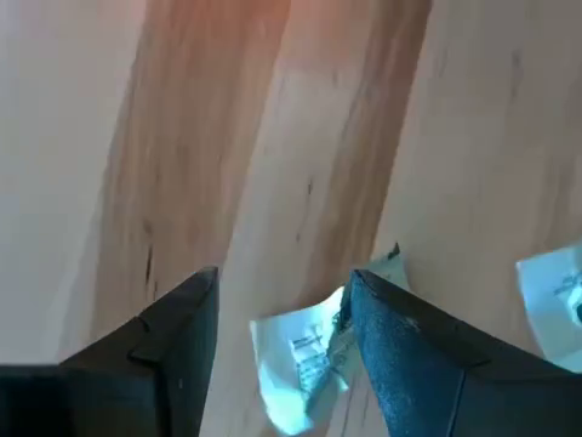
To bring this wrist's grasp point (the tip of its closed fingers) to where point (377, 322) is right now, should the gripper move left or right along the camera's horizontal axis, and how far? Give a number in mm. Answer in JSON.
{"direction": "right", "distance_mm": 19}

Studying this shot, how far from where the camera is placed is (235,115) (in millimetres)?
123

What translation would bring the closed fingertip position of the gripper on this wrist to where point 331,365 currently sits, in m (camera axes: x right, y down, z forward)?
(0.012, 0.026, 0.013)

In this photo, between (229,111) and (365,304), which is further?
(229,111)

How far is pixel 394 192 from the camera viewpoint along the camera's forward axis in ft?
0.417

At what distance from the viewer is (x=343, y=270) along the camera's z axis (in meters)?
0.125

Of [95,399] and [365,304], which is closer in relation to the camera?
[95,399]

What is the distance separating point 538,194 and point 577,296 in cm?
3.3

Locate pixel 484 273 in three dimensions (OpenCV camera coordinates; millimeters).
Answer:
(61, 17, 129)

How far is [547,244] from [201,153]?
0.372 feet

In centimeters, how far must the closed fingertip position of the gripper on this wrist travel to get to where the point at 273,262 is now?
1.5

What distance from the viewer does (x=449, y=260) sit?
12.8 centimetres

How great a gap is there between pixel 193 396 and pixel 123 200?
0.066m

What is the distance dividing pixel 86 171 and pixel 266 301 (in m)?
0.069

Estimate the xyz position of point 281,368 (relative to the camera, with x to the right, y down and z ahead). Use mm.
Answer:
(-3, 46, 121)

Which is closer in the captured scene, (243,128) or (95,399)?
(95,399)

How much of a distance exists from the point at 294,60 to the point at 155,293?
0.279 ft

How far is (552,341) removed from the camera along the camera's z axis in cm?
12.9

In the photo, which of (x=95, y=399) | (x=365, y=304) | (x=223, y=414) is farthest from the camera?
(x=223, y=414)

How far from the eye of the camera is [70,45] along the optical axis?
4.64 inches

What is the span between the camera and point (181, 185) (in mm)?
120

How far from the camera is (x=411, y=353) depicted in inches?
2.99

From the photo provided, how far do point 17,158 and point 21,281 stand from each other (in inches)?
1.51

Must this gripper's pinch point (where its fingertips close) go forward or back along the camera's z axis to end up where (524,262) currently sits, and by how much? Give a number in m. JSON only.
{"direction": "forward", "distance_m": 0.019}

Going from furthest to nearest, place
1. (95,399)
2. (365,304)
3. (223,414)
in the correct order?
(223,414) → (365,304) → (95,399)

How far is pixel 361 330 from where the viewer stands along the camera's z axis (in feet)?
0.325

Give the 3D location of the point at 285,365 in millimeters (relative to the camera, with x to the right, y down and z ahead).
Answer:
(-2, 46, 122)
